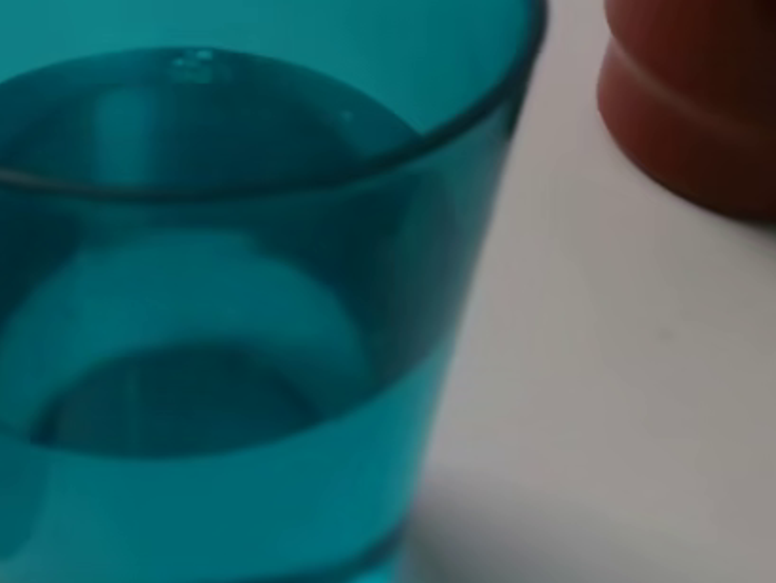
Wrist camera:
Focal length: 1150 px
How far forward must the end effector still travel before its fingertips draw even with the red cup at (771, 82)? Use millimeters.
110 mm
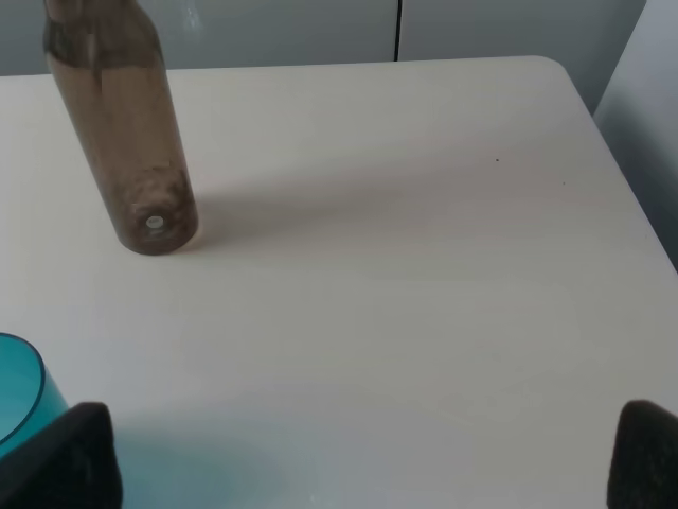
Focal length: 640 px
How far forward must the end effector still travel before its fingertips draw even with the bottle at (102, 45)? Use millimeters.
267 mm
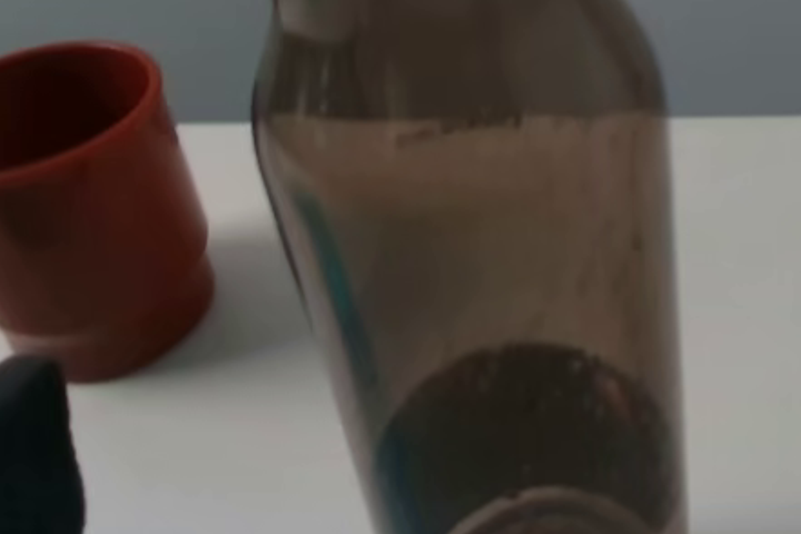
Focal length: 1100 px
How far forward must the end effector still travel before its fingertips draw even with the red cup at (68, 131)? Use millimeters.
228 mm
